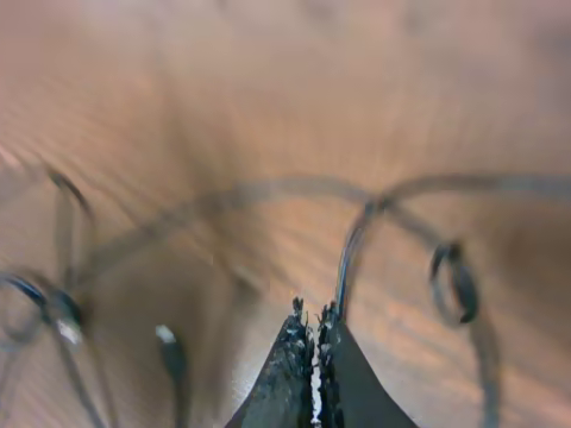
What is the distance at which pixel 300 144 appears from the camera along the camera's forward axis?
31.5 centimetres

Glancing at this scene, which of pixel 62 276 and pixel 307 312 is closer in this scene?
pixel 307 312

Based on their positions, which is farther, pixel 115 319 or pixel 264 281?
pixel 115 319

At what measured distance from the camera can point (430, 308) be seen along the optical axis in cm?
23.8

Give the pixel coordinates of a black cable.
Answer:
[346, 257]

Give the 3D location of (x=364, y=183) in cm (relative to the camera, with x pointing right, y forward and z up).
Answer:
(5.9, 28.3, 2.2)

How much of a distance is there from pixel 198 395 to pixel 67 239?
19.6cm

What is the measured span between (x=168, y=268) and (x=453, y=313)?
214mm

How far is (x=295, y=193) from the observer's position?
0.984 feet

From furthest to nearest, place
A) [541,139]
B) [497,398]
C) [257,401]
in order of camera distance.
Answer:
[541,139]
[497,398]
[257,401]

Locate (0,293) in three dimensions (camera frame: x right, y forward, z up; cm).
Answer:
(-26.0, 36.4, -7.2)

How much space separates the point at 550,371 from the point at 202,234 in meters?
0.25

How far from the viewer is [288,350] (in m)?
0.08

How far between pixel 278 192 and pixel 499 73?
189 mm

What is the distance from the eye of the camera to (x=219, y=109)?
1.174ft

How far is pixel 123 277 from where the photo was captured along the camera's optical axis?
0.33 m

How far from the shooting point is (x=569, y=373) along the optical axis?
0.20m

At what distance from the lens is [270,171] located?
315 millimetres
